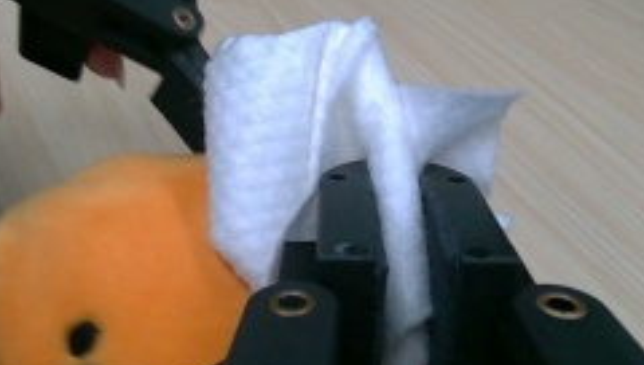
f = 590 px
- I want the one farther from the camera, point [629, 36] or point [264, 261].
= point [629, 36]
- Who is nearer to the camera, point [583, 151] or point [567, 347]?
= point [567, 347]
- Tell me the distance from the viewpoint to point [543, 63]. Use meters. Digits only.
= 0.369
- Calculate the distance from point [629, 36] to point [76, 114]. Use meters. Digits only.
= 0.367
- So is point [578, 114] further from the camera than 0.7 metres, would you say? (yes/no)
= No.
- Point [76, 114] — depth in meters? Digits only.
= 0.289
